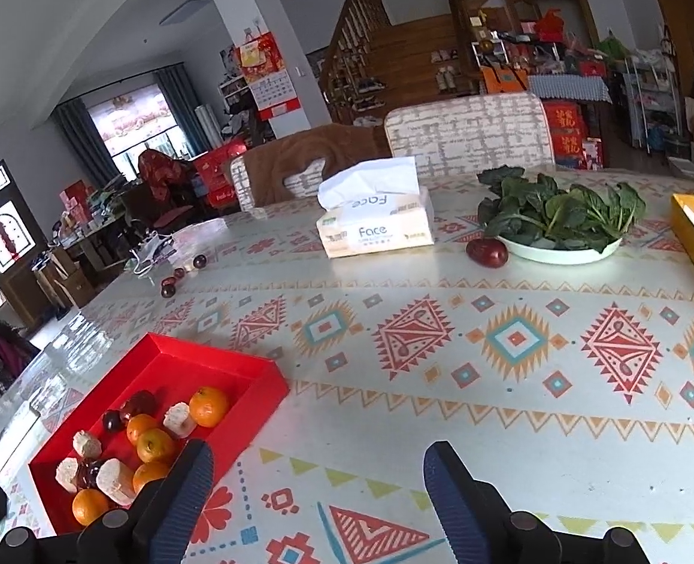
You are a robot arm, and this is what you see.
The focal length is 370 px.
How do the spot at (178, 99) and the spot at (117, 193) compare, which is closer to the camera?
the spot at (117, 193)
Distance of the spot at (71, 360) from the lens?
53.9 cm
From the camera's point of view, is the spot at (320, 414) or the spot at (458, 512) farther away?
the spot at (320, 414)
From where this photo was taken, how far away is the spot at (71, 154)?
432.3 cm
